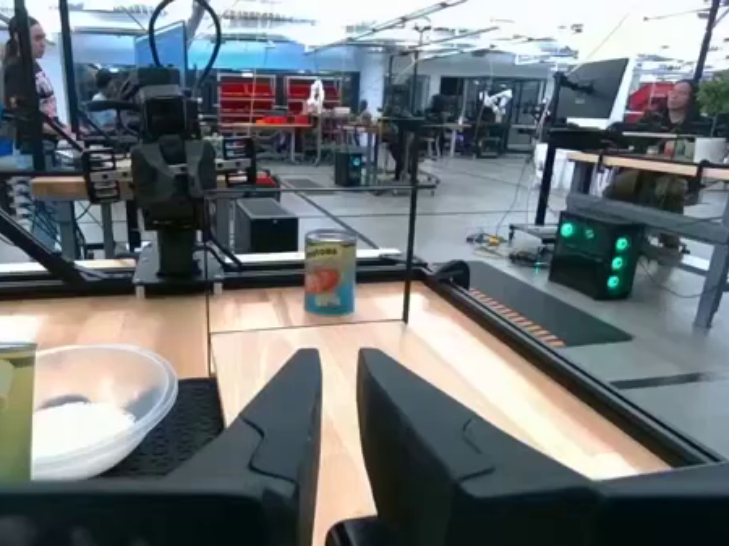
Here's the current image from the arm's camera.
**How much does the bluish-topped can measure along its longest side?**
0.109 metres

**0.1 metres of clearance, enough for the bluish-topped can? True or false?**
true

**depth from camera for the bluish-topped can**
0.657 metres

